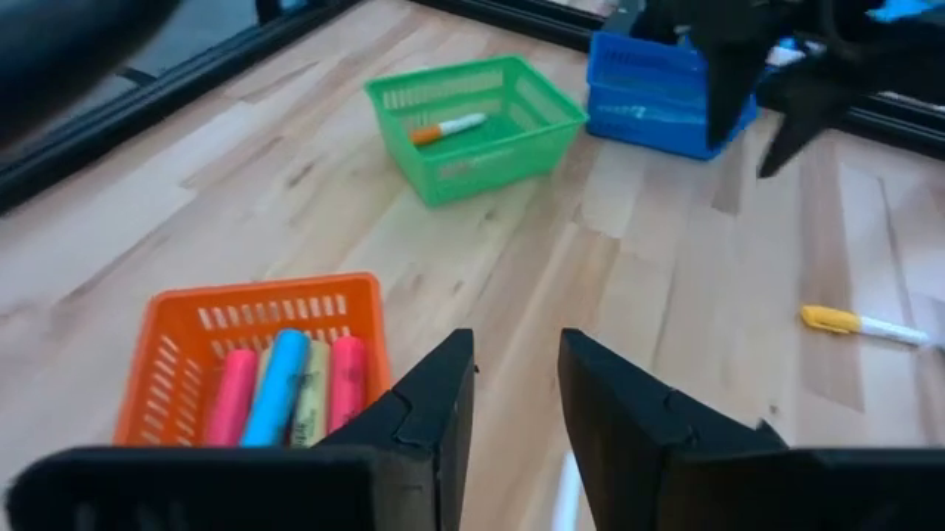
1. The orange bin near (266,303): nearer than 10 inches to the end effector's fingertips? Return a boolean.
true
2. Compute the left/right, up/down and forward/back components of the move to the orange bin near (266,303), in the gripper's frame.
left by 4.8 inches / down by 1.9 inches / forward by 5.3 inches
